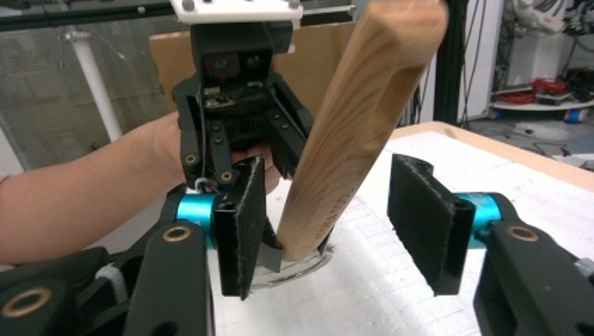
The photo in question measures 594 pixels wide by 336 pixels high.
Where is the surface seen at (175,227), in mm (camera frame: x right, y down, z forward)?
(-29, 14, 72)

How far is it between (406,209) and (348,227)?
0.281m

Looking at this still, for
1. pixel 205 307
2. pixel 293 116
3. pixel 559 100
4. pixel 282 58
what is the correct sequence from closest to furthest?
pixel 205 307
pixel 293 116
pixel 282 58
pixel 559 100

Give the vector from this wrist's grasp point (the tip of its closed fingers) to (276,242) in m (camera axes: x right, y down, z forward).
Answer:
(-0.018, 0.026, 0.020)

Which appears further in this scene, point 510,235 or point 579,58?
point 579,58

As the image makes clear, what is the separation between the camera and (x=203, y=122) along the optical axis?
17.7 cm

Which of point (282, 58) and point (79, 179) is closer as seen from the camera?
point (79, 179)

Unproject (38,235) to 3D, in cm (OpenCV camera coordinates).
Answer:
(-25.9, 6.9, 30.3)

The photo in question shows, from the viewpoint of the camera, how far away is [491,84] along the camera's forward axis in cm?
227.8

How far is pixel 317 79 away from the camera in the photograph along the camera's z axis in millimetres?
1829

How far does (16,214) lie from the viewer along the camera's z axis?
0.979 feet

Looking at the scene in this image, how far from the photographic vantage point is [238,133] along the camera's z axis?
19.7cm

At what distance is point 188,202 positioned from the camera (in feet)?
0.273

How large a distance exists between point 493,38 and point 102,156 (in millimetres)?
2589

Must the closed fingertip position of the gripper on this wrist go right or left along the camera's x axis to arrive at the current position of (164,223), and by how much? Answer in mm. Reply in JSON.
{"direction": "left", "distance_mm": 42}

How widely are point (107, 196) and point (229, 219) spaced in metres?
0.277

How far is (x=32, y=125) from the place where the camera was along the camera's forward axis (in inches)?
81.16

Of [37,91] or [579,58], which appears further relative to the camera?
[579,58]

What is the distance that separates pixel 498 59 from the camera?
8.904 feet

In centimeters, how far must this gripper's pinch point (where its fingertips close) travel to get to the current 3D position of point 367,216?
29.2

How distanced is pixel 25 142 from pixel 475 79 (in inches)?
126.73

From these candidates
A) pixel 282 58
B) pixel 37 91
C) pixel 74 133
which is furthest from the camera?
pixel 74 133

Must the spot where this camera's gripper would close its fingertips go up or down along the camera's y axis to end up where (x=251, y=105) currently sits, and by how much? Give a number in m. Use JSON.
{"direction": "up", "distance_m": 0.045}

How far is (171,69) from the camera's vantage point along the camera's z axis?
4.833 feet

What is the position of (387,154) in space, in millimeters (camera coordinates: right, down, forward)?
(166, -24, 558)

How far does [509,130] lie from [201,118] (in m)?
2.689

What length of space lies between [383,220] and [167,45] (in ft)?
4.658
